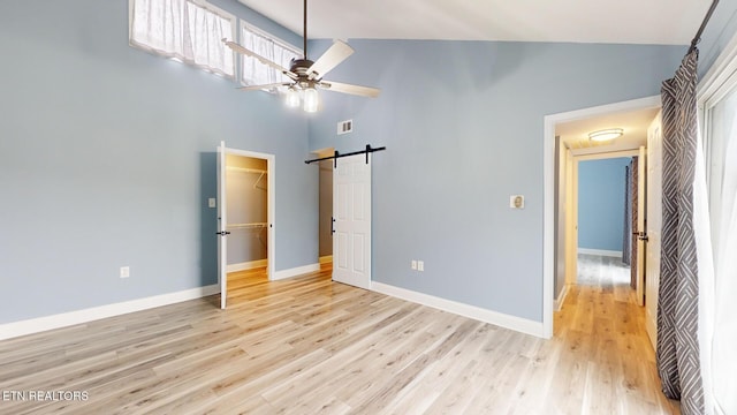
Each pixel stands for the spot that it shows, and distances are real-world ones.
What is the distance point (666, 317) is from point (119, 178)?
5.34 meters

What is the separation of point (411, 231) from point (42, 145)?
414cm

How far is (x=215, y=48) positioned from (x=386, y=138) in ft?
9.08

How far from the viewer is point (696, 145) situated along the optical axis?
1.77m

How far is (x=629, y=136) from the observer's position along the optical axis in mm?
3613

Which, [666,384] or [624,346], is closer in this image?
[666,384]

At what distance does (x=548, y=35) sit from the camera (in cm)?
270

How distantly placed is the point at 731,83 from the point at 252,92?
5.06 m

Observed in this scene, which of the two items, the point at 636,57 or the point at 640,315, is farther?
the point at 640,315

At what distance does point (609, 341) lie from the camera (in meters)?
2.83

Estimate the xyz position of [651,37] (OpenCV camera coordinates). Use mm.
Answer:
(2167, -1302, 2264)

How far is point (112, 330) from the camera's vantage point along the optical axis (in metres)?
3.04

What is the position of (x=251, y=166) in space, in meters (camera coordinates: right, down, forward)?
(-2.33, -0.82, 5.89)

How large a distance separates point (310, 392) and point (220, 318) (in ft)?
5.97

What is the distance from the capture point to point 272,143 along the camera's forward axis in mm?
4984

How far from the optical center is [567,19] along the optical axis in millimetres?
2303

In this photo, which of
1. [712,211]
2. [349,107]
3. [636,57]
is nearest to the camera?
[712,211]

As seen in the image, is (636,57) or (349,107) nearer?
(636,57)

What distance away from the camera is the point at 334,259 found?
16.6 ft

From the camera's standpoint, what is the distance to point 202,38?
4109 millimetres

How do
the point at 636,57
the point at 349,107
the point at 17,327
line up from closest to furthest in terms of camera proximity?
the point at 636,57
the point at 17,327
the point at 349,107

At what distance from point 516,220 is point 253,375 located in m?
2.83

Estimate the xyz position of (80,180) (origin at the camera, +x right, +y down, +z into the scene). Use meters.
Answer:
(-3.14, -0.29, 3.21)
